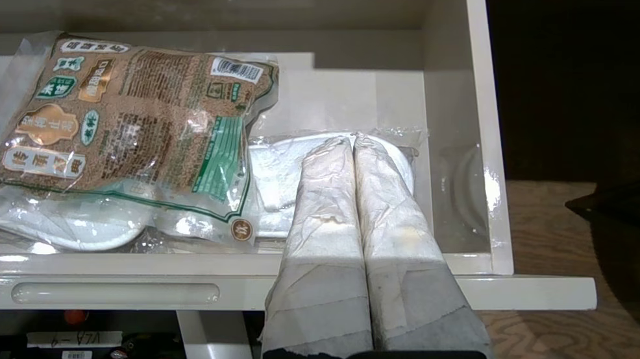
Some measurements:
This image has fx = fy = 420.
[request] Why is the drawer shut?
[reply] It isn't; it's open.
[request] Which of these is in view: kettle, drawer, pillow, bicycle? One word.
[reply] Drawer
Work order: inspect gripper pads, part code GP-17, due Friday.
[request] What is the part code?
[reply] GP-17
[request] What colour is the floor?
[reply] The floor is brown.
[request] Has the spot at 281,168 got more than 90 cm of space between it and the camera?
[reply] nope
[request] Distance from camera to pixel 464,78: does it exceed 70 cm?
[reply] nope
